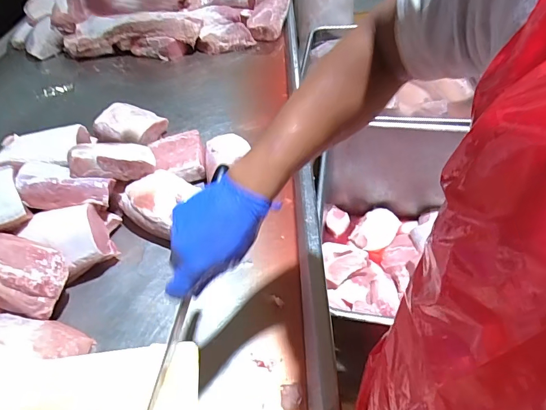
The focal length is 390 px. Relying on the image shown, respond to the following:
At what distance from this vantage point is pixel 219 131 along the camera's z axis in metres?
1.040

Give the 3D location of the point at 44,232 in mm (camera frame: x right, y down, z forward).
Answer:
(-408, 50, 698)

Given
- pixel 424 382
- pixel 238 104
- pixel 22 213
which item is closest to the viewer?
pixel 424 382

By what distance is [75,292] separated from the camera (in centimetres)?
71.3

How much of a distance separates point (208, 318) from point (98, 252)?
22.9cm

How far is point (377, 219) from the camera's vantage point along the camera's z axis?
1.403m

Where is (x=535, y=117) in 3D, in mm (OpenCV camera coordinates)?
(114, -38, 170)

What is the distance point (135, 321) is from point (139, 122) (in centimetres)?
53.5

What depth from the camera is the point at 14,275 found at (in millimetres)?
613

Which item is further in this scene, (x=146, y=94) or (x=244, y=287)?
(x=146, y=94)

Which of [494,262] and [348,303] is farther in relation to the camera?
[348,303]

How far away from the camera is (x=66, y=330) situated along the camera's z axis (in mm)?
624

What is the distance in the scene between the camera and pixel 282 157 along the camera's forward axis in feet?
1.288

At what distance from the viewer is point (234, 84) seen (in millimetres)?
1241

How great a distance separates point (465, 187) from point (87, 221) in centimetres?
63.4

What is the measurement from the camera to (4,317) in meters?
0.621

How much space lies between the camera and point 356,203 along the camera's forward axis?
146.6cm

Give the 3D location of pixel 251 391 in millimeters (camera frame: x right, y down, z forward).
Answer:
(-31, 270, 566)

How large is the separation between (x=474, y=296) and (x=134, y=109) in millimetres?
988

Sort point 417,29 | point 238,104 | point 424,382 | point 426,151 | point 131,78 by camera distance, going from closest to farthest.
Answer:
point 424,382 < point 417,29 < point 238,104 < point 426,151 < point 131,78

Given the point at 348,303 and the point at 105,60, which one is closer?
the point at 348,303

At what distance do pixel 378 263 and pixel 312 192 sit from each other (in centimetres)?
57.9

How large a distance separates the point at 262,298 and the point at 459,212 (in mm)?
496
